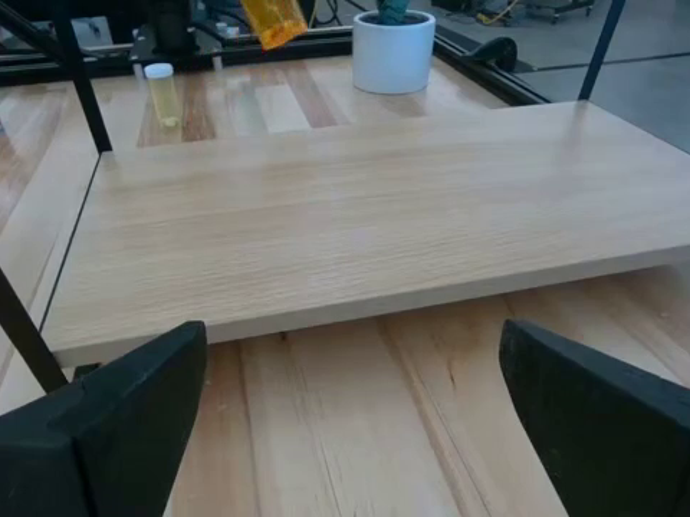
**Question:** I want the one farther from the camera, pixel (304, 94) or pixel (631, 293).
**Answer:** pixel (304, 94)

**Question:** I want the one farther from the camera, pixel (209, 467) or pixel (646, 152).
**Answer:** pixel (646, 152)

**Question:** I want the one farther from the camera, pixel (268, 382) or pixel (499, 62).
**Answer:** pixel (499, 62)

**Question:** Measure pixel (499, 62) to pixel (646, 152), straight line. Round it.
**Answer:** 39 centimetres

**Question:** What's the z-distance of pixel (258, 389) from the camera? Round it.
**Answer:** 24 centimetres

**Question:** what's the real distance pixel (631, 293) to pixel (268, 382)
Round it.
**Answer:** 23 centimetres

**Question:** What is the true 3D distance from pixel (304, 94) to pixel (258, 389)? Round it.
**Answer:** 45 centimetres

